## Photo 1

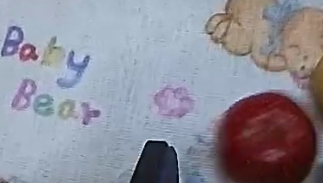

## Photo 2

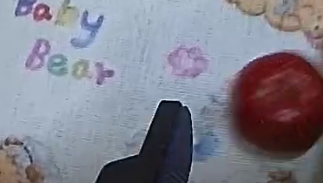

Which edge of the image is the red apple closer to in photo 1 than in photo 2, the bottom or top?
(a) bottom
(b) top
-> (a) bottom
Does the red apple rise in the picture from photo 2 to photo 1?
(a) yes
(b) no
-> (b) no
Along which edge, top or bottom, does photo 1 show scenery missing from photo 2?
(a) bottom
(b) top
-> (b) top
